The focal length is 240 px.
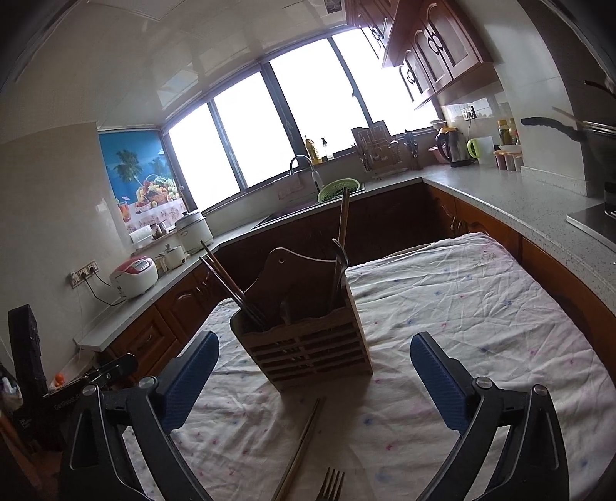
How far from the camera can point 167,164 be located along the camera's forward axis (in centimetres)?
205.9

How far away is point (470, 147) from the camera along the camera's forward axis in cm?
88.9

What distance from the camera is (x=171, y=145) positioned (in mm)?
2057

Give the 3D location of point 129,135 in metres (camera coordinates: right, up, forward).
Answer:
(-1.796, 1.262, 1.528)

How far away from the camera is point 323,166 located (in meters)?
1.775

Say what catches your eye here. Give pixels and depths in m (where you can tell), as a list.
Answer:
- wooden holder (308, 347): 0.275 m
- fork (332, 484)

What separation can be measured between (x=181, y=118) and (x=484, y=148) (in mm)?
2706

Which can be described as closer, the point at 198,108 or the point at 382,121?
the point at 382,121

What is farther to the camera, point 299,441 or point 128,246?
point 128,246

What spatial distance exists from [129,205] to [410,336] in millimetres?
2210

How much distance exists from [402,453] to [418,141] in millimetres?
1844

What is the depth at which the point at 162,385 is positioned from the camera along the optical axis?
6.4 cm

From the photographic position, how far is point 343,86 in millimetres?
1631

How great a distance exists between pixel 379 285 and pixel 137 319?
108.3 cm

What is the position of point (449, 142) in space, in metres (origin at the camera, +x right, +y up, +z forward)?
(0.809, 0.724, 1.105)

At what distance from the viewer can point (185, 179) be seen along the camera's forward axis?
2233 millimetres

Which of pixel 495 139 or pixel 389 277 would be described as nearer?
pixel 389 277

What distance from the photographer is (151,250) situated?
5.258 ft
